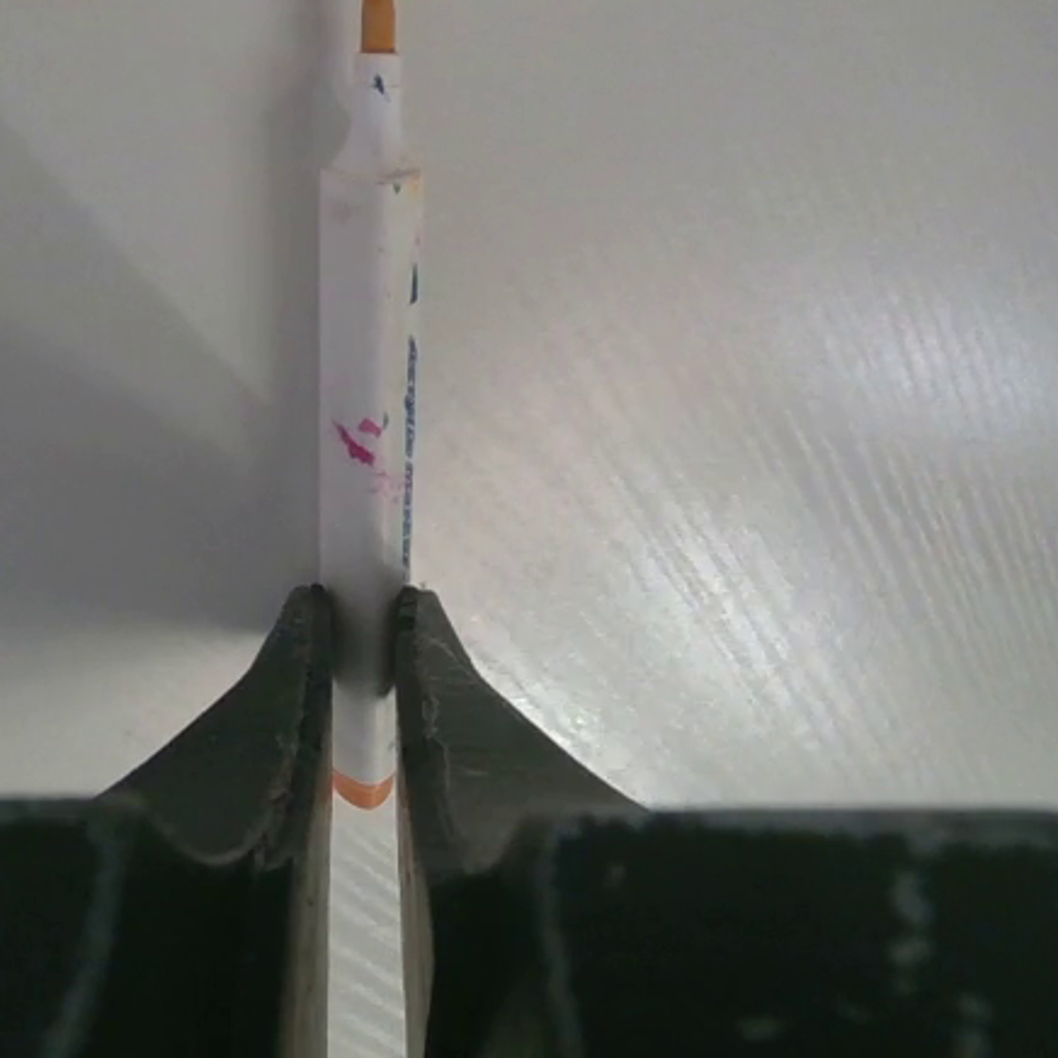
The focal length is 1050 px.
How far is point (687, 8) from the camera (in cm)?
13.6
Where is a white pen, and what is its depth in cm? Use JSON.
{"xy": [370, 234], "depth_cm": 12.2}
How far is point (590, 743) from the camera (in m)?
0.186
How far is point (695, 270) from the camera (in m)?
0.153
